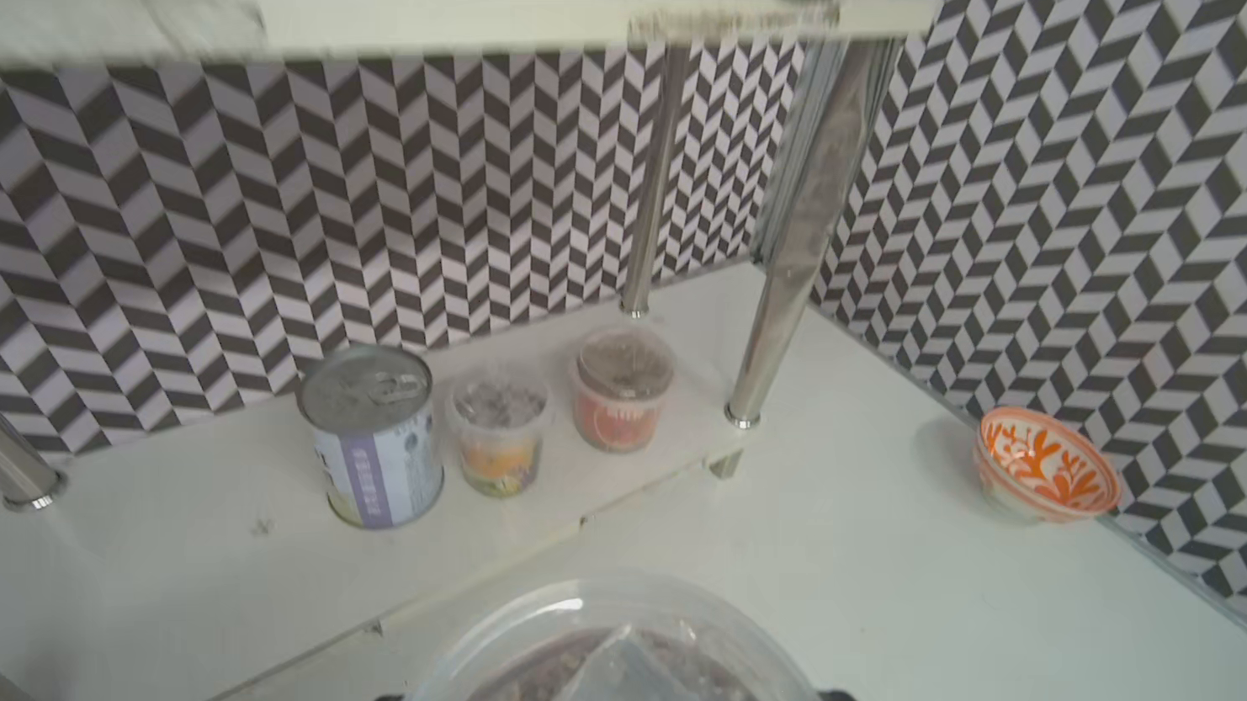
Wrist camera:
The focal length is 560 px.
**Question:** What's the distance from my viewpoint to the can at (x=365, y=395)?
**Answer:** About 33.3 cm from the camera.

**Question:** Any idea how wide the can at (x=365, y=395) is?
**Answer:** Maybe 6.7 cm.

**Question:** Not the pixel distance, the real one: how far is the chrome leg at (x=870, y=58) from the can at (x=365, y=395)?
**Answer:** approx 32.8 cm

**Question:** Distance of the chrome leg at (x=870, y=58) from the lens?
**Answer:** Maybe 29.9 cm.

